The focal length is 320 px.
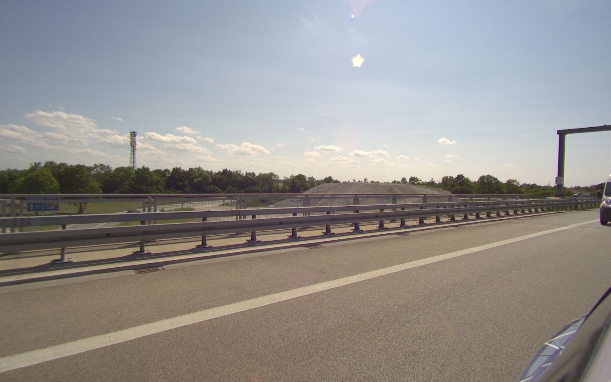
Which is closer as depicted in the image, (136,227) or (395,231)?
(136,227)

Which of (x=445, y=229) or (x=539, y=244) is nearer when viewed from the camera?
(x=539, y=244)

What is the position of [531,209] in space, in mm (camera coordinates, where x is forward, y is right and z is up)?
(21411, 15615, -1431)

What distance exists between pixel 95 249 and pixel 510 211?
2083 cm

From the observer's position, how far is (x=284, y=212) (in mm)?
8766

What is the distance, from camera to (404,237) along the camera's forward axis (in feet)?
32.3

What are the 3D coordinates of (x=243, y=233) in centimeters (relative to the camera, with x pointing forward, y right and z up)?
(899, -165, -126)

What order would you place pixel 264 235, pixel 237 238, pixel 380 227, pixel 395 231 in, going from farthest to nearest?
pixel 380 227, pixel 395 231, pixel 264 235, pixel 237 238

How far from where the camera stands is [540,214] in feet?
64.9

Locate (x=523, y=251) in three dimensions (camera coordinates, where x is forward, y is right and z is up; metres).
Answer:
(7.72, 5.43, -1.50)

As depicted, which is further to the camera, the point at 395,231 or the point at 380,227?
the point at 380,227

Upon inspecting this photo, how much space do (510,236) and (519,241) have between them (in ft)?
3.47

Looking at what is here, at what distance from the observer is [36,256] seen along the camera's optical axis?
6.00 meters

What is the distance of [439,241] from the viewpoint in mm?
9064

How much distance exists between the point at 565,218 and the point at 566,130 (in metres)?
19.5

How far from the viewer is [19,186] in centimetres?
7546

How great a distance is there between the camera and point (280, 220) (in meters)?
8.38

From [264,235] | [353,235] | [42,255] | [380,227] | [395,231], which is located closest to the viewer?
[42,255]

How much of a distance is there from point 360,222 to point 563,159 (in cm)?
3100

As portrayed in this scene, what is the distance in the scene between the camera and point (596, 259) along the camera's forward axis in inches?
272

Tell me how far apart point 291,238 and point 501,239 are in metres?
6.29

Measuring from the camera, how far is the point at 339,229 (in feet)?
34.9

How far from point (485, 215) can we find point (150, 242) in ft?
53.9
